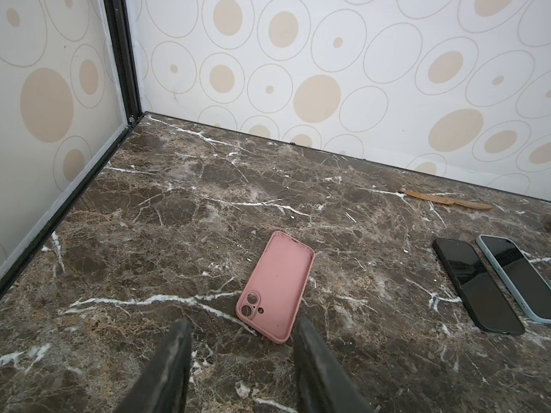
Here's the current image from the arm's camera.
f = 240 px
Question: I need to line up with the pink phone case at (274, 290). How far sideways (millimeters)?
Answer: 50 mm to the right

Question: Compute the distance along the gripper's forward axis from the finger tips to the pink phone case. Report lengths in millimeters.
Answer: 188 mm

